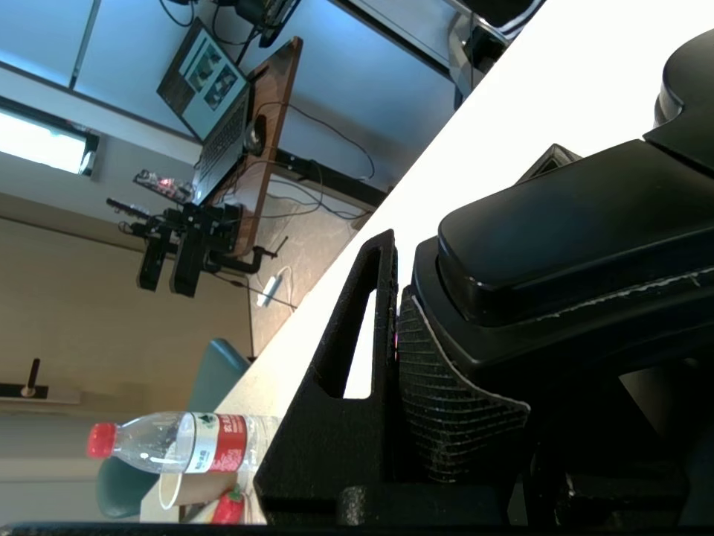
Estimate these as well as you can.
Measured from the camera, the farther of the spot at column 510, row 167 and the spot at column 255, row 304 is the spot at column 255, row 304.
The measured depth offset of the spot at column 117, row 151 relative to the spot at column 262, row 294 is 35 inches.
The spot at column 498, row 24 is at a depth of 42 inches.
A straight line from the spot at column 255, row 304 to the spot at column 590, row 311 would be 123 inches long.
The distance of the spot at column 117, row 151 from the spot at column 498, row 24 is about 142 inches.
